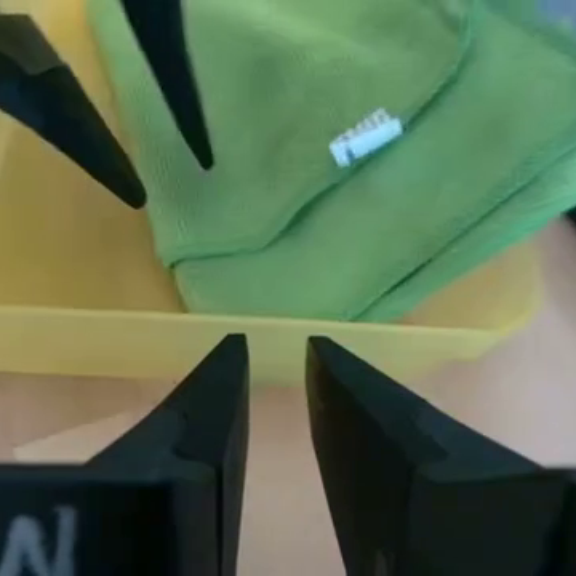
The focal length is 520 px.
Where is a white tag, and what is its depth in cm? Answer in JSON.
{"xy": [378, 128], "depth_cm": 16.7}
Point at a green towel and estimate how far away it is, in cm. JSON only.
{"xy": [512, 144], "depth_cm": 14.2}
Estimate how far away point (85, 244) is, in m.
0.208
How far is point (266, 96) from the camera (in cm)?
19.6
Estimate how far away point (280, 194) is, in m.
0.183
